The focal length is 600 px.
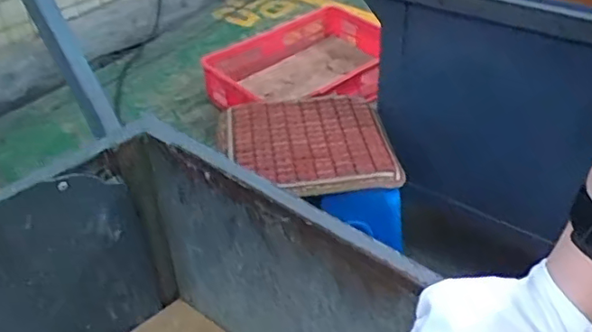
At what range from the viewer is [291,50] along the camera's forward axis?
2105mm

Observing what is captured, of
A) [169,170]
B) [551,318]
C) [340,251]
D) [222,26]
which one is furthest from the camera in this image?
[222,26]

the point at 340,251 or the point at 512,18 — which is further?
the point at 512,18

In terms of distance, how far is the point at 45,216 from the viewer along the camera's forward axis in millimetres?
602

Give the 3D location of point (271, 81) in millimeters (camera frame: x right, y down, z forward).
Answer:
(-85, -290, 2050)

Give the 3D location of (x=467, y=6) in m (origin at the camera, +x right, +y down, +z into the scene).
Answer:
(0.277, -0.257, 0.961)

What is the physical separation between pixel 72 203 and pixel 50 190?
30 millimetres

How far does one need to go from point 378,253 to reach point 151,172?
0.982ft

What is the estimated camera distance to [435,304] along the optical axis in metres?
0.426

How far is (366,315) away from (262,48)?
1539 mm

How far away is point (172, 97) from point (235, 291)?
1.322 meters

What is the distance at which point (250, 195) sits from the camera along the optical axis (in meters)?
0.577

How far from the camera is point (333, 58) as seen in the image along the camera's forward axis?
212.2 centimetres

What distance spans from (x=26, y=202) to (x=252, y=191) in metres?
0.219

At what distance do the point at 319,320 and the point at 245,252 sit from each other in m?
0.112

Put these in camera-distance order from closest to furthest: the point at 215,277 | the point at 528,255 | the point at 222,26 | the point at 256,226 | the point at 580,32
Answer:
the point at 256,226
the point at 215,277
the point at 580,32
the point at 528,255
the point at 222,26

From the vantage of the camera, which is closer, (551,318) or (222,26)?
(551,318)

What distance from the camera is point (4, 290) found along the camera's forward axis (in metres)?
0.616

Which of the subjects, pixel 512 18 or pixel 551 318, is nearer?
pixel 551 318

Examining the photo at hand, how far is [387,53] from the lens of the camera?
1.131m

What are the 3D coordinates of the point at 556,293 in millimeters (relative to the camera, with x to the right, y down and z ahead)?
(175, 86, 401)

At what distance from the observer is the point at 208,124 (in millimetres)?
1800

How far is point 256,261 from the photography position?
64.3 centimetres
